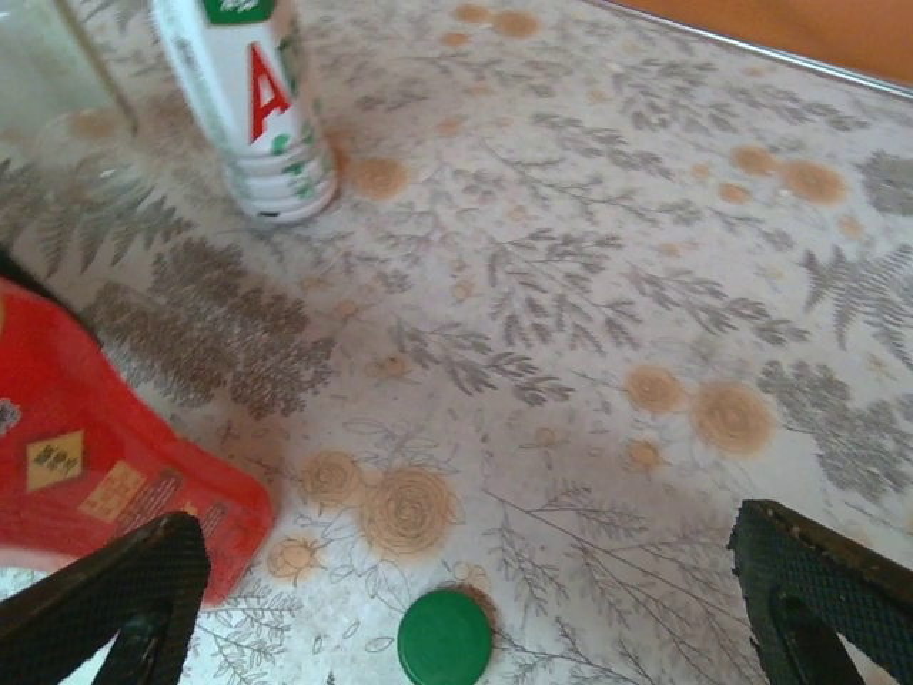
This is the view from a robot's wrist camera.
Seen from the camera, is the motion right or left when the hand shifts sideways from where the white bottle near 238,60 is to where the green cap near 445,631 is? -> right
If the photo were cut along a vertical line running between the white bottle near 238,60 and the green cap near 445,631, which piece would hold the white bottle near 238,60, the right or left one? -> left
